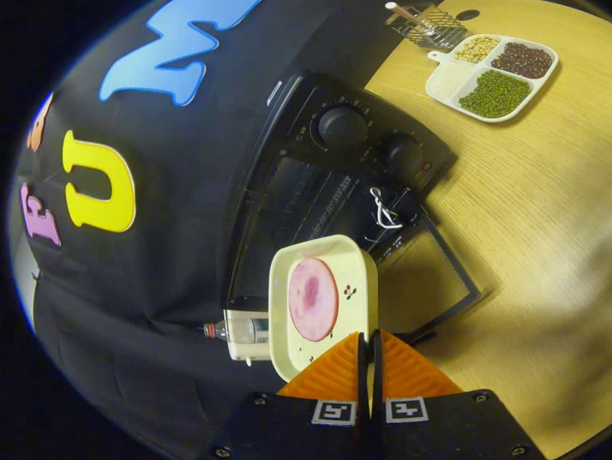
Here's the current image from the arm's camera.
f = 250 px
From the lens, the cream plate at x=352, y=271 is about 17 centimetres away.
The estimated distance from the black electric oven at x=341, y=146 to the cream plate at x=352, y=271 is 11 centimetres.
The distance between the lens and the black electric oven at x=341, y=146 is 18 centimetres.
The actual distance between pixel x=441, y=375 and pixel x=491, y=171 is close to 22 centimetres.
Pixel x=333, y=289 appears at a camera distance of 18 centimetres.
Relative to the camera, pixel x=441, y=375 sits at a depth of 8 centimetres.
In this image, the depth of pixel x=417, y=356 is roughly 10 centimetres.
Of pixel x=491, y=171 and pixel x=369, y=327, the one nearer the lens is pixel x=369, y=327.
